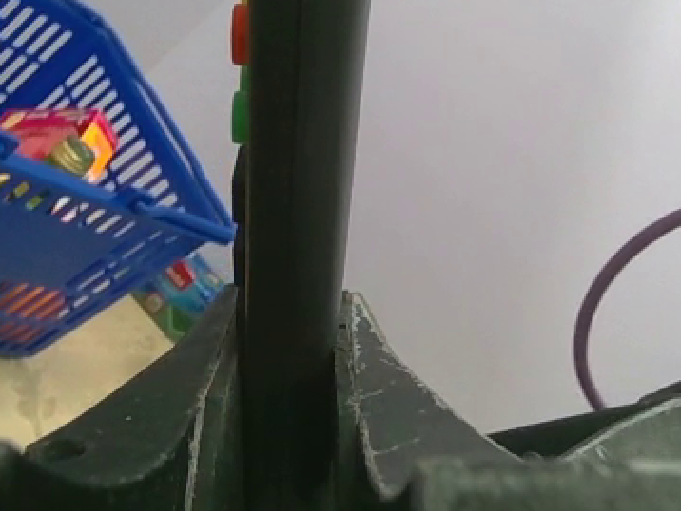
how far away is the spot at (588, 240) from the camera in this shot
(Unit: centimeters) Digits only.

79.5

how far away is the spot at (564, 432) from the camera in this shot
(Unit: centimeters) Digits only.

21.1

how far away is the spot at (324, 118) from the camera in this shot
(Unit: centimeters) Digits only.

8.6

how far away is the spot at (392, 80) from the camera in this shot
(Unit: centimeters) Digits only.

86.9

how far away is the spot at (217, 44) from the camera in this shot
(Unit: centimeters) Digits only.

94.6

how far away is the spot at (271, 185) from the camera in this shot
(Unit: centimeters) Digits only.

9.1

